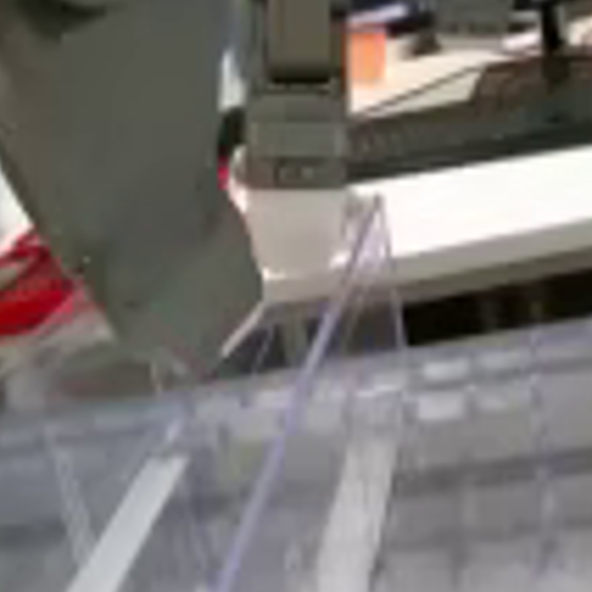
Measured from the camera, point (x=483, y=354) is 304mm away.
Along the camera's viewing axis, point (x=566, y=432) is 247mm out.
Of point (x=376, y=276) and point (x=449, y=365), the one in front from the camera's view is point (x=376, y=276).
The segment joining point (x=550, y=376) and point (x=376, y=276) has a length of 73mm.
